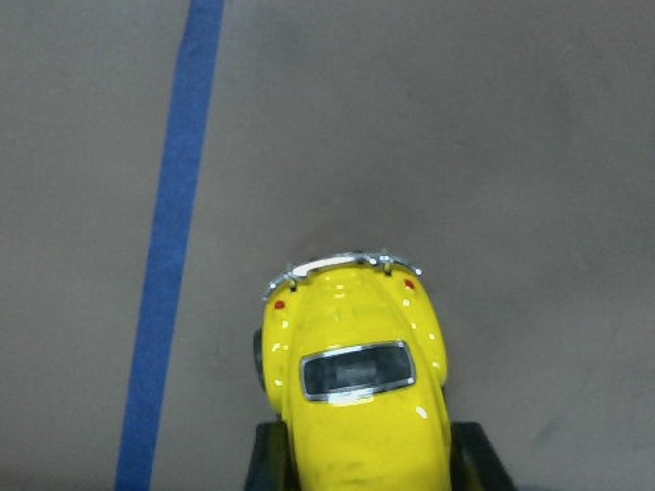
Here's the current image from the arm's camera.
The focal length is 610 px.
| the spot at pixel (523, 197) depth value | 0.169 meters |
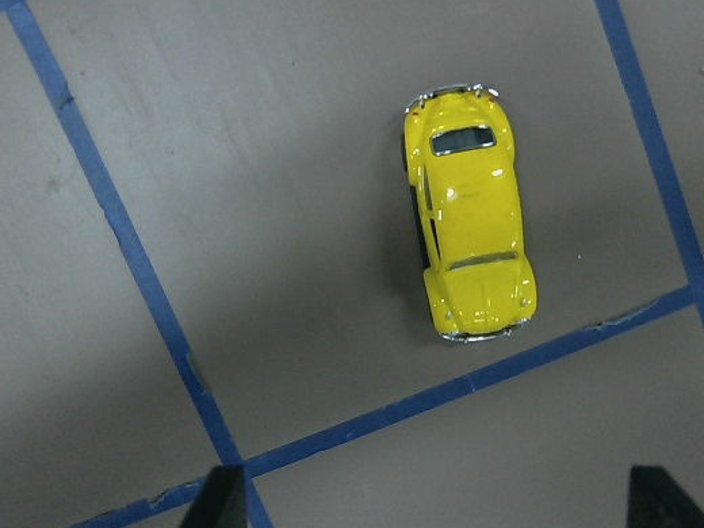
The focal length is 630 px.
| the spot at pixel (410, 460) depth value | 0.311 meters |
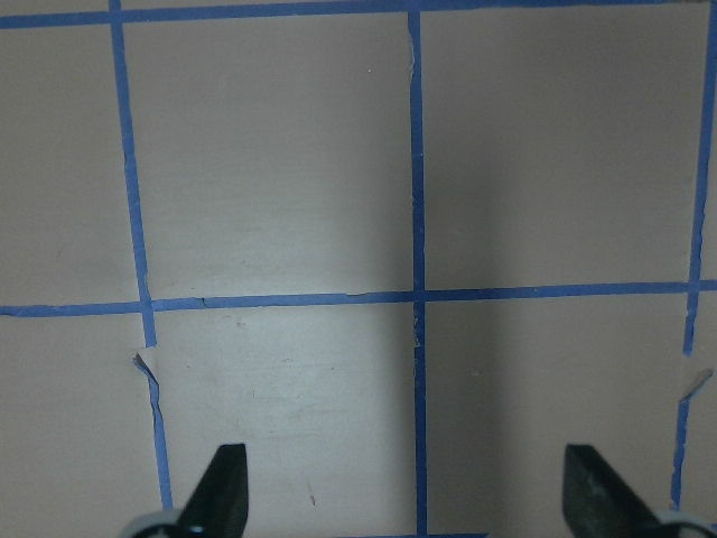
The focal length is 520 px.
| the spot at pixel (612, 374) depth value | 0.474 meters |
